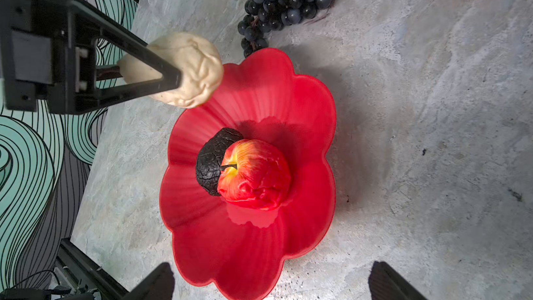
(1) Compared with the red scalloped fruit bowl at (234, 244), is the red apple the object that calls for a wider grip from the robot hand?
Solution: no
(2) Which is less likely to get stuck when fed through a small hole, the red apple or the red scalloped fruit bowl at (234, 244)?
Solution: the red apple
